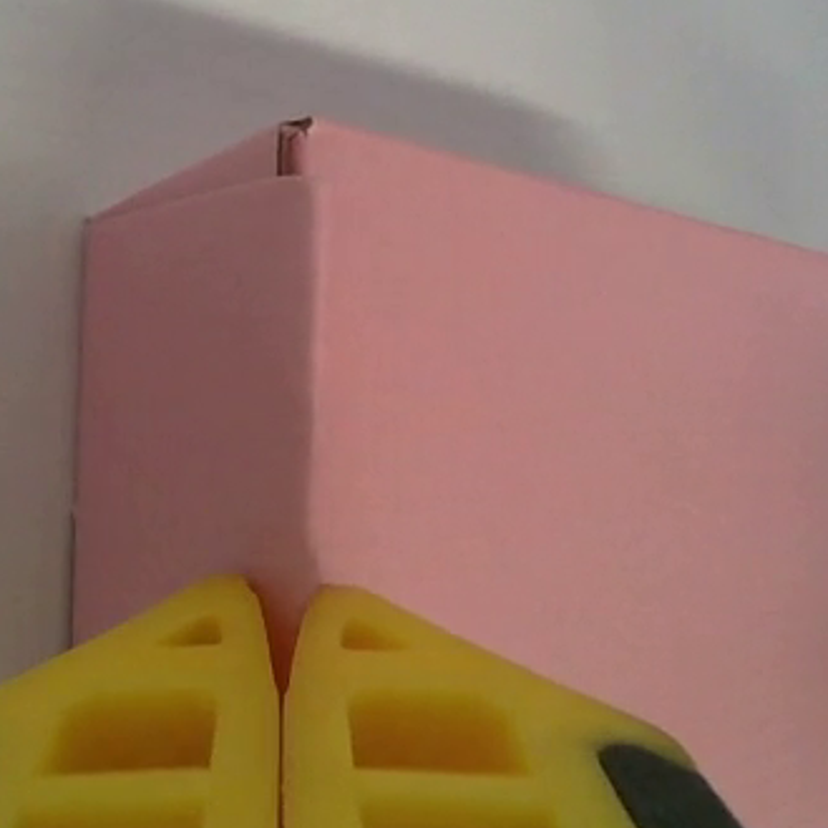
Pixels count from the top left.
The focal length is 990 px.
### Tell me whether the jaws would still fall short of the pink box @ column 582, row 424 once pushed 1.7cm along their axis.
yes

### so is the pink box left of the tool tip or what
no

